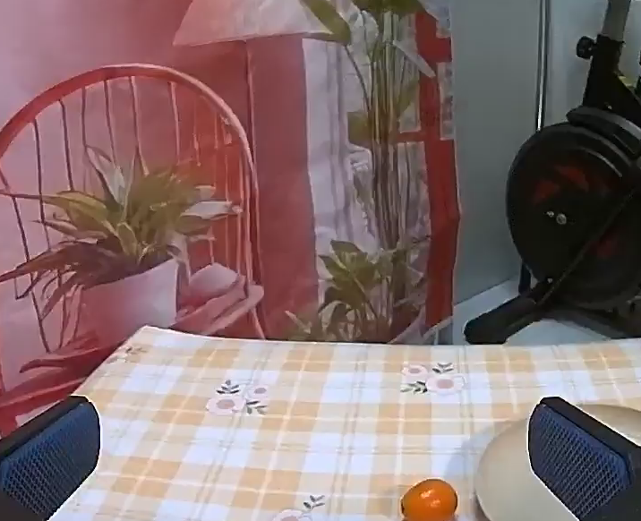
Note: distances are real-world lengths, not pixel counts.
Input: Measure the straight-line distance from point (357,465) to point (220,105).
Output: 50.4 cm
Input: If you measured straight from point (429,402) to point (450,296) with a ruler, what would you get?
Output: 76.6 cm
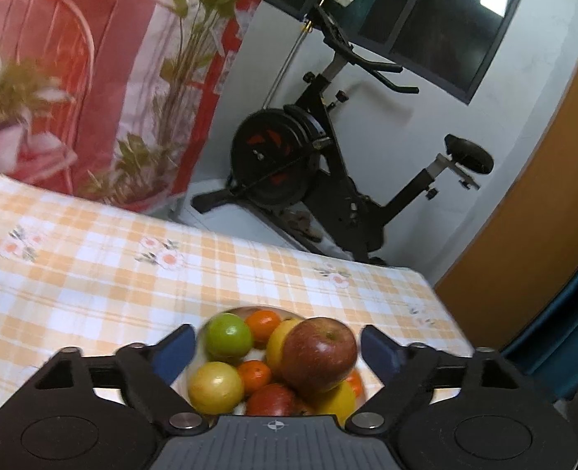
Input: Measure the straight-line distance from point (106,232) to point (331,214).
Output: 103.7 cm
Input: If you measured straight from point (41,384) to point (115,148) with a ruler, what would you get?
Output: 71.3 cm
